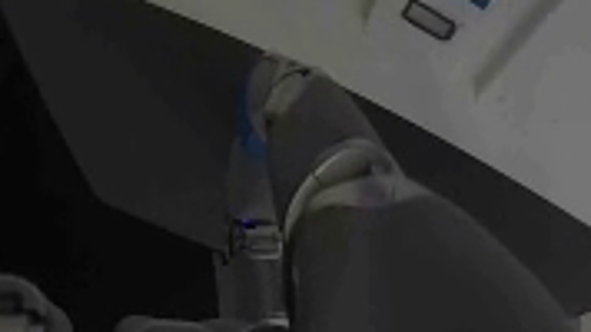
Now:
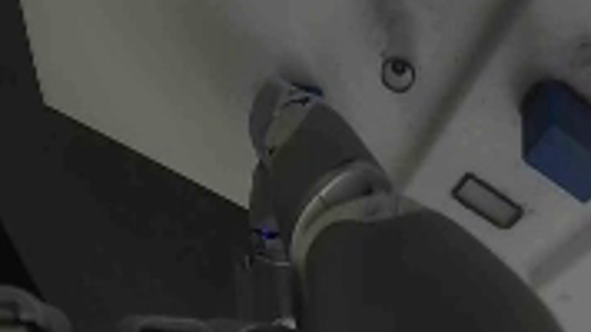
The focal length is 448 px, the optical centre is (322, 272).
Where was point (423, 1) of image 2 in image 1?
out of view
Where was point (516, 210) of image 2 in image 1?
[450, 25]
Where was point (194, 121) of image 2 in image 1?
out of view
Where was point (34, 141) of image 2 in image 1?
[75, 17]
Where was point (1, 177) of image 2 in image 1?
[41, 57]
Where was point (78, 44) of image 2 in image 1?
out of view
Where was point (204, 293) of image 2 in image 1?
[221, 132]
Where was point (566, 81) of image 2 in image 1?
out of view
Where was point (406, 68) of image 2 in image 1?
out of view
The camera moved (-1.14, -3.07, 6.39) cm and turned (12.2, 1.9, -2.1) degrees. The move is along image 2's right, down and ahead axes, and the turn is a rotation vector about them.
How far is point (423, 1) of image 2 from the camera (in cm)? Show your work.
Match in image 1: out of view, so can't triangulate
Estimated depth ≈ 10.9 cm
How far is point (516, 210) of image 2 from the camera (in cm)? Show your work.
Match in image 1: (450, 25)
Lens distortion: too large to triangulate
Estimated depth ≈ 14.6 cm
